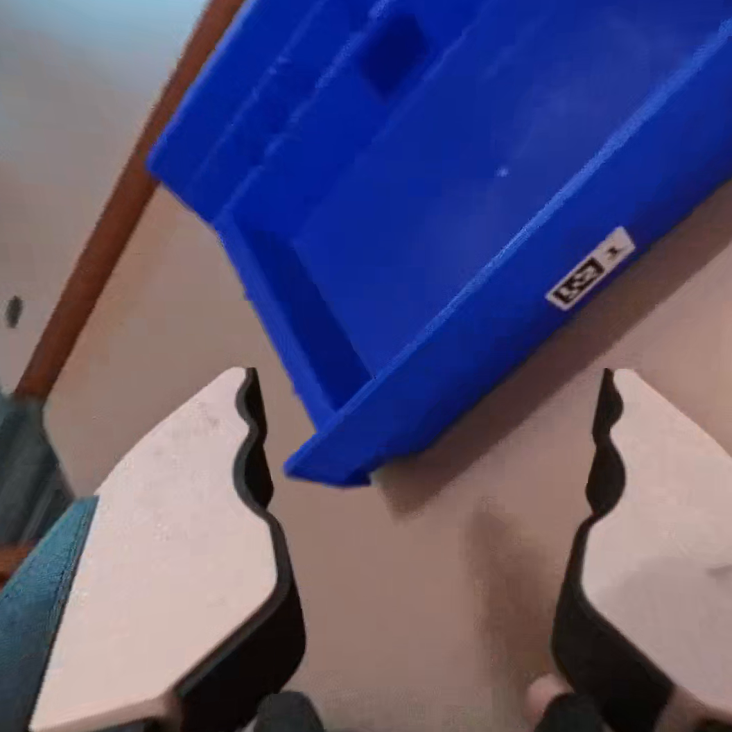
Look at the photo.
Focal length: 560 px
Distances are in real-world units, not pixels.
Checking: how far is pixel (360,174) from pixel (281,335)? Roughly is fine. Don't use digits.
Thirteen centimetres

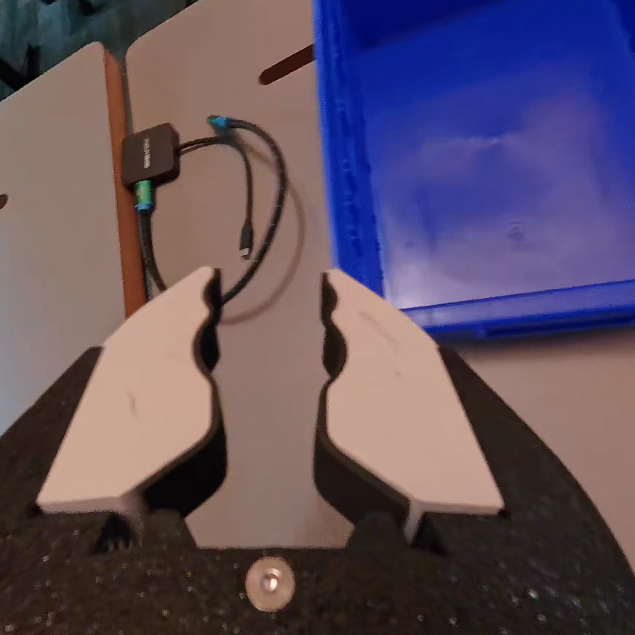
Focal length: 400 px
Checking: how far is pixel (114,468) from pixel (482,515)? Roughly is fine. Don't use digits.
Six centimetres

